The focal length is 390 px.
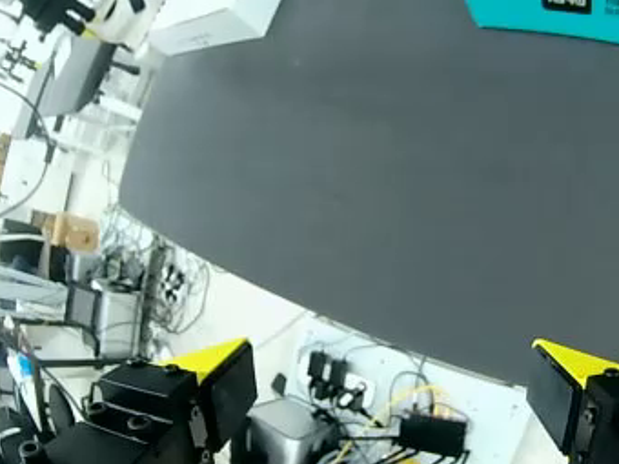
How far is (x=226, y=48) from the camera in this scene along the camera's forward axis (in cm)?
72.5

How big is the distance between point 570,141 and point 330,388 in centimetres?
103.9

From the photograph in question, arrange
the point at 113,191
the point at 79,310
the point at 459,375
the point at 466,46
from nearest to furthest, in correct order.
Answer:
the point at 466,46 < the point at 459,375 < the point at 79,310 < the point at 113,191

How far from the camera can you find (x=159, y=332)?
2.01 metres

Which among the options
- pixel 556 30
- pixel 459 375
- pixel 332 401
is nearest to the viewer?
pixel 556 30

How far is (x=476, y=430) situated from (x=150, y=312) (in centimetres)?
178.7

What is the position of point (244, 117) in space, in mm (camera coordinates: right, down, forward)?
(-117, -194, 643)

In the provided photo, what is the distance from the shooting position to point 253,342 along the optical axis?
1584 mm

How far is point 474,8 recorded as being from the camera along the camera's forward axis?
378 mm

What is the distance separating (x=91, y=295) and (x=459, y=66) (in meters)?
2.04

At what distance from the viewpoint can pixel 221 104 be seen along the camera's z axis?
0.69 meters

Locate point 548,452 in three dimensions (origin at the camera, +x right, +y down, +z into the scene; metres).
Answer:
(0.665, 0.684, 0.849)

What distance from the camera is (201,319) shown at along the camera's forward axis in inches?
71.30

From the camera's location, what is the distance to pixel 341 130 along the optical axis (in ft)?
1.69

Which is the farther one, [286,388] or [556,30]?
[286,388]

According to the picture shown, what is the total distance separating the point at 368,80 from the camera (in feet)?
1.65

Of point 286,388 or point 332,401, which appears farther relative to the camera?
point 286,388

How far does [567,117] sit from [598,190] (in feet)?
0.30

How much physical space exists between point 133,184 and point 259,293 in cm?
84.8

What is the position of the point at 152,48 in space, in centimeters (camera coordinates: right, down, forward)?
(-141.2, -149.1, 282.1)

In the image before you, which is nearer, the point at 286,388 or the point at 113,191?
the point at 286,388

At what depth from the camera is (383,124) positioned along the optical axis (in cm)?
47.8

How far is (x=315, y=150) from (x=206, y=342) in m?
1.48
